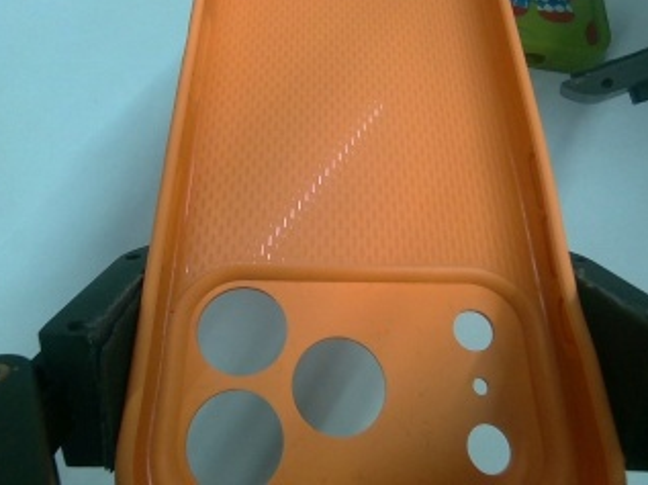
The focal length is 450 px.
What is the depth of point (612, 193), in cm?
19.2
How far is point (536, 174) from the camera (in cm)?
8.8
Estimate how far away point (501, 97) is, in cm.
10.0
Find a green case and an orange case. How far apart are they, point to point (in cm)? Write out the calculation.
Green case: pixel (563, 23), depth ≈ 20.4 cm
Orange case: pixel (358, 199), depth ≈ 8.8 cm
Offset in the image plane ≈ 14.2 cm
Depth offset = 20.4 - 8.8 = 11.6 cm
Straight-line distance = √(offset in the image plane² + depth offset²) = √(14.2² + 11.6²) = 18.3 cm
